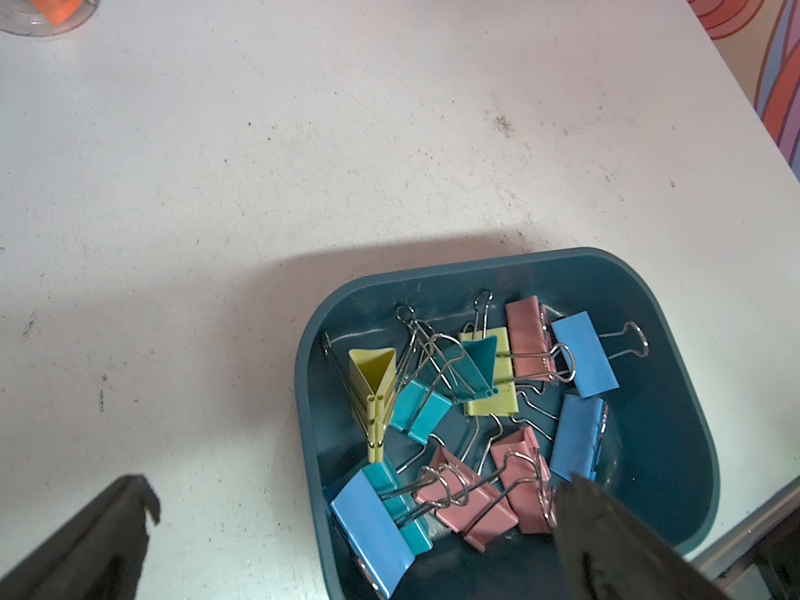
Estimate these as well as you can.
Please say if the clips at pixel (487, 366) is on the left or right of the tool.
Confirmed: right.

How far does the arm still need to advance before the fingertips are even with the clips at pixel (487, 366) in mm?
Roughly 134 millimeters ahead of the tips.

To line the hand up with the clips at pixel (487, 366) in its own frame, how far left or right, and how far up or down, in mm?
Move the gripper 79 millimeters right and 77 millimeters down.

